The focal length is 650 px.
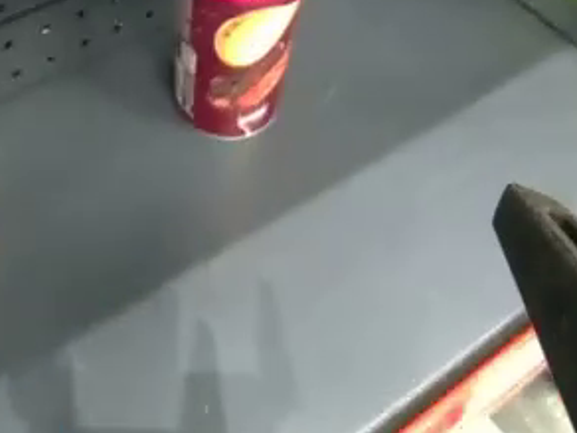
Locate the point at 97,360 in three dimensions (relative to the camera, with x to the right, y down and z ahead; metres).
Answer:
(-0.093, 0.071, 0.305)

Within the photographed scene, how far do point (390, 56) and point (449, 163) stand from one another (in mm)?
89

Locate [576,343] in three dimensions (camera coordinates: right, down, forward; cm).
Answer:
(4.3, 1.9, 10.4)

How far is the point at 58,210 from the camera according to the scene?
34.1cm

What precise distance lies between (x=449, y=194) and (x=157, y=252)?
172 millimetres

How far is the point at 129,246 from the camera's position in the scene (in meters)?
0.339

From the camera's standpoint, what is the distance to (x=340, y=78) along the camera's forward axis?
1.405 ft

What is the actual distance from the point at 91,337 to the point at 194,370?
5.4 cm

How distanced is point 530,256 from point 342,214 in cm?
25.5

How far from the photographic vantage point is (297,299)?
0.341 m

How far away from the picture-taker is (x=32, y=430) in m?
0.282

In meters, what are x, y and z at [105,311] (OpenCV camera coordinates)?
(-0.093, 0.049, 0.318)

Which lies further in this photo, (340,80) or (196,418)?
(340,80)

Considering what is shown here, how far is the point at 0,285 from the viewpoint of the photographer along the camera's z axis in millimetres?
314

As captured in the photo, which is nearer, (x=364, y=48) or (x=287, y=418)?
(x=287, y=418)

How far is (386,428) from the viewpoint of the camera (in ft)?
1.048

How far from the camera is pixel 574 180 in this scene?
0.410m

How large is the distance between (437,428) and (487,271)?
0.091 metres

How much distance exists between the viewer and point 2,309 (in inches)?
12.12

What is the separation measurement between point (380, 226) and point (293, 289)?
64mm
